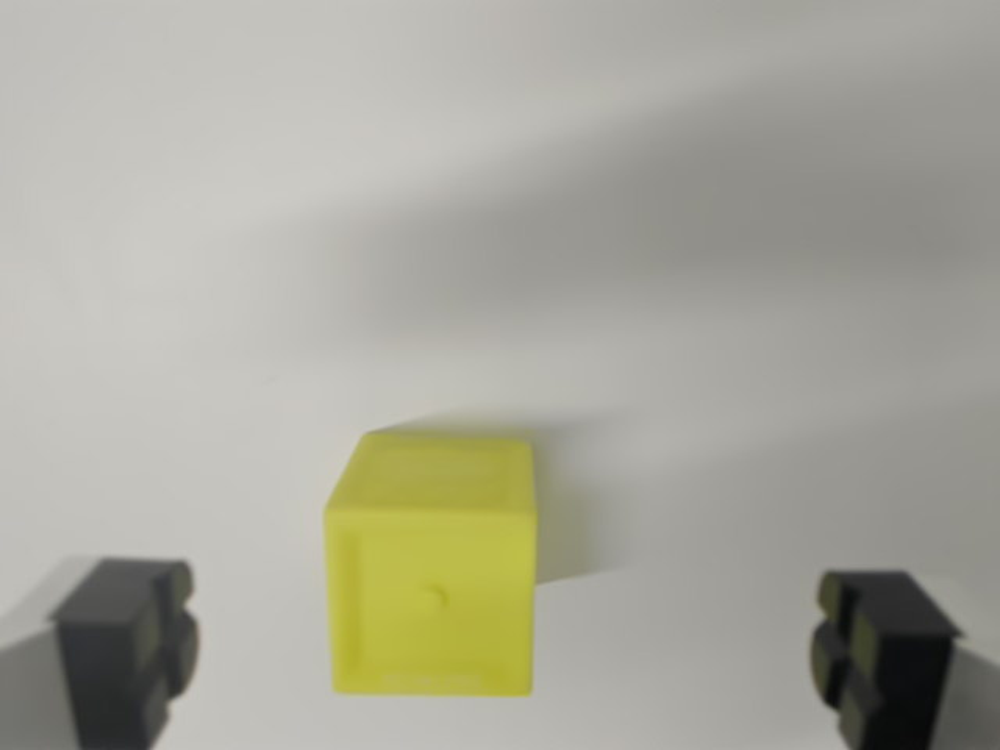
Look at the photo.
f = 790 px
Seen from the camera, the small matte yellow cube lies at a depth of 195 millimetres.
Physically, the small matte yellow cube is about 74 millimetres in length.
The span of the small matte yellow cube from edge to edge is 52 millimetres.
